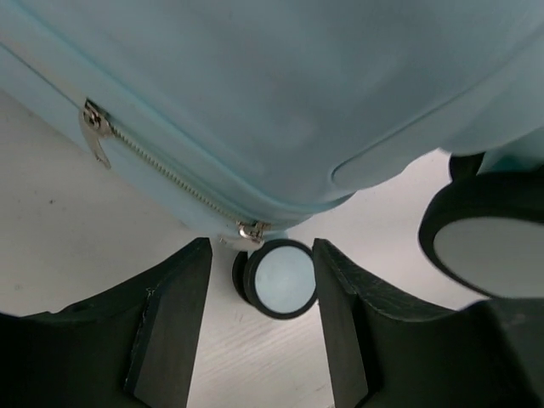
sideways move needed to align with the caster wheel at (482, 225)?
(A) 6.4 centimeters to the left (B) 6.4 centimeters to the right
Answer:
B
